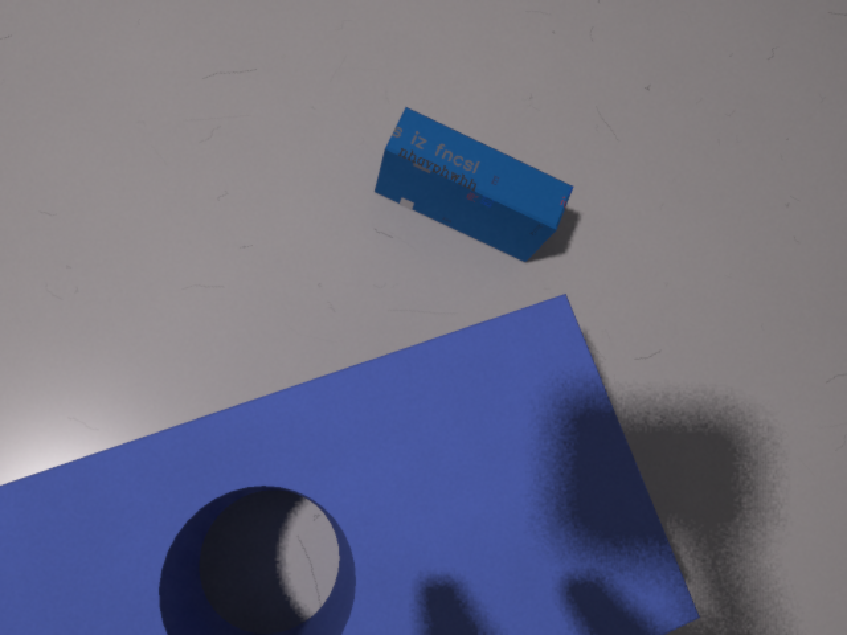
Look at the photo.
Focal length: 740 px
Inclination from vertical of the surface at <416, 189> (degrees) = 0
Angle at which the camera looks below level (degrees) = 73
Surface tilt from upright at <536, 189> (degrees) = 90
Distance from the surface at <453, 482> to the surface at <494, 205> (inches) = 3.6
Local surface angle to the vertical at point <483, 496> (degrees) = 90
